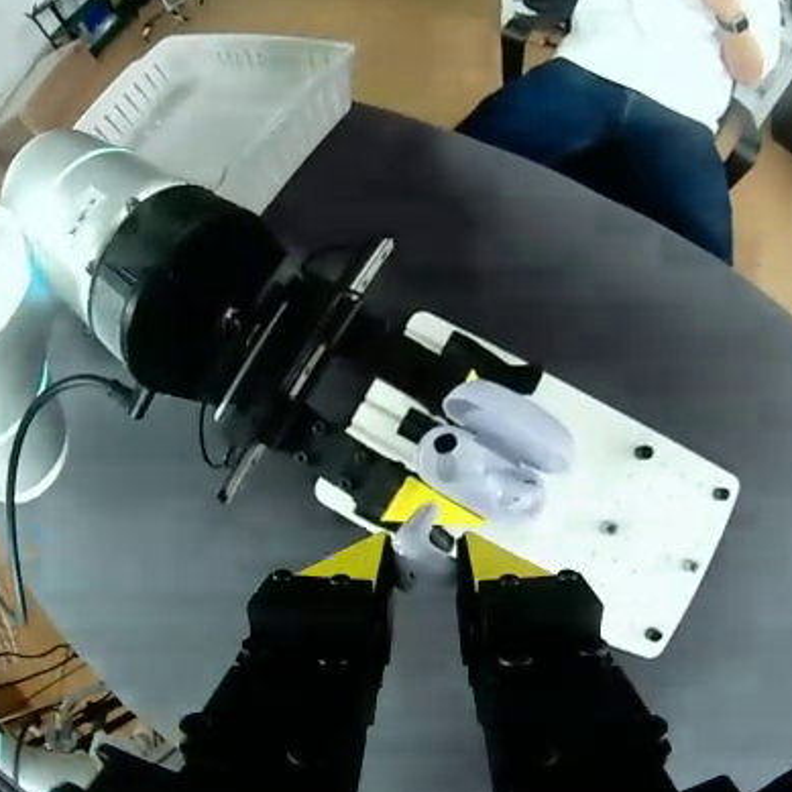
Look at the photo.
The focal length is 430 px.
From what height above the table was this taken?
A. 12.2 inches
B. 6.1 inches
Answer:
A
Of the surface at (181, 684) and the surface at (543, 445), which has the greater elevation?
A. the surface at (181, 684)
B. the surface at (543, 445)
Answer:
B
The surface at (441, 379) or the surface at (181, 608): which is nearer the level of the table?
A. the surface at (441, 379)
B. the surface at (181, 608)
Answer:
B
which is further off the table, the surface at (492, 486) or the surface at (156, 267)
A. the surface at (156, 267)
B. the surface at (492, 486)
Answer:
A
